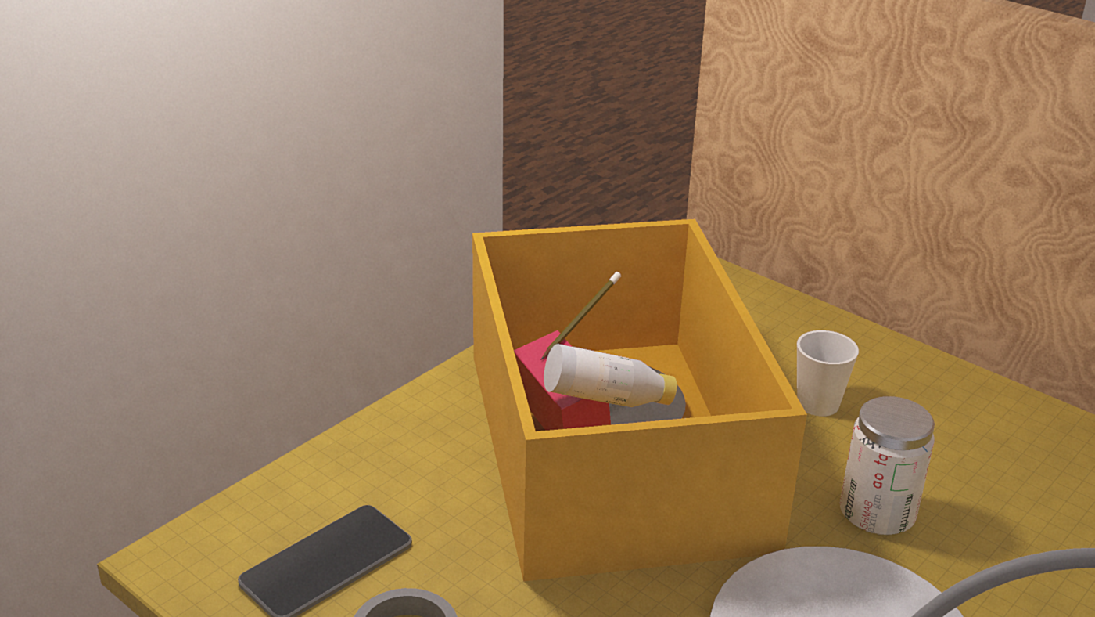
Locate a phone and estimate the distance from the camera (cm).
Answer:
(324, 562), 121.9 cm

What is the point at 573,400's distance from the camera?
130.3 centimetres

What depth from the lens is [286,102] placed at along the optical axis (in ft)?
5.280

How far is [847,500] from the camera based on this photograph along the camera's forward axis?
1.286 metres

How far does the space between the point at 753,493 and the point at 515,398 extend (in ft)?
0.802

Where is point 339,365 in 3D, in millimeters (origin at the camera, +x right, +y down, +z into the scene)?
(-304, 83, 1871)

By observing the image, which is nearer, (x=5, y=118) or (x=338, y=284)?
(x=5, y=118)

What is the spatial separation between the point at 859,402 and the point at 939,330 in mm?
240

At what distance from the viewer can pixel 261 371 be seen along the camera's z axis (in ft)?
5.749

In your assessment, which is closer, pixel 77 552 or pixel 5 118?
pixel 5 118

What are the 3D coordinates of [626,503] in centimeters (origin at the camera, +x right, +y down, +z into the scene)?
(7.3, 18.0, 118.5)

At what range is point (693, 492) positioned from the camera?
3.913ft

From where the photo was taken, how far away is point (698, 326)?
1.465 m

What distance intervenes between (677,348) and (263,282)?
559 mm

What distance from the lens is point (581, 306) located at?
4.942 ft

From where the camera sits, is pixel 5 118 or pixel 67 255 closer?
pixel 5 118

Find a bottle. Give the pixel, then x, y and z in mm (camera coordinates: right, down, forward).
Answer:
(605, 377), at (58, 68, 1262)

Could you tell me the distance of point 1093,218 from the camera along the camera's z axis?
4.757 ft

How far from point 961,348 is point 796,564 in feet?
1.765
